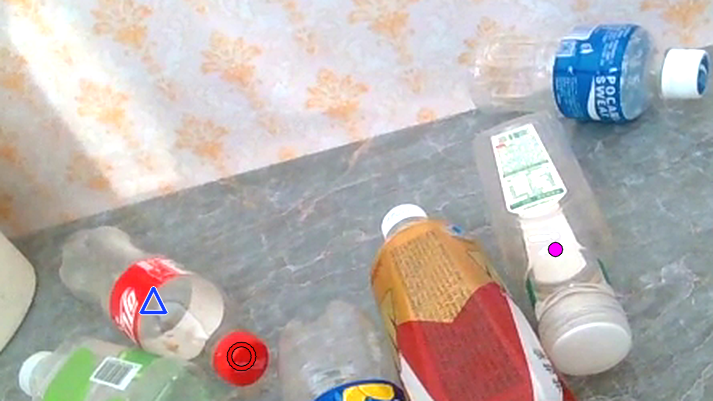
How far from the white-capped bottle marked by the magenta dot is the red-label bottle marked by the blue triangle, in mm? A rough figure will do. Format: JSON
{"answer_mm": 249}
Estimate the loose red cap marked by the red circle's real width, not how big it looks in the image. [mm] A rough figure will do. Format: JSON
{"answer_mm": 32}
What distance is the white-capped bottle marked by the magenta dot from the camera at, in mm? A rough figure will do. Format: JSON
{"answer_mm": 313}
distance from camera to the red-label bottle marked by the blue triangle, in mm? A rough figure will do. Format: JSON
{"answer_mm": 395}
